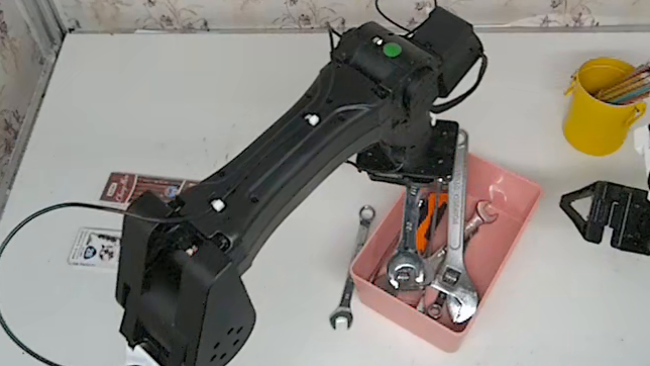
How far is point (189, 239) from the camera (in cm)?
54.1
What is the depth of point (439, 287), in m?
0.918
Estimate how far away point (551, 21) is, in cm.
126.7
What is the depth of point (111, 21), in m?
1.244
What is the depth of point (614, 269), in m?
0.956
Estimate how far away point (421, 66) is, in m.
0.599
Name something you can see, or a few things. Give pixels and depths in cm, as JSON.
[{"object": "colored pencils bunch", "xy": [644, 81], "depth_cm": 96.3}, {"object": "yellow pencil cup", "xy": [588, 120], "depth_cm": 100.4}]
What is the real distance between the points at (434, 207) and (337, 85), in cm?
43.8
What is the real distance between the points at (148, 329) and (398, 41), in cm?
29.8
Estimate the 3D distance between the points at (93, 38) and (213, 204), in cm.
82.0
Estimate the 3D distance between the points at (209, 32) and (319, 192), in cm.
73.9
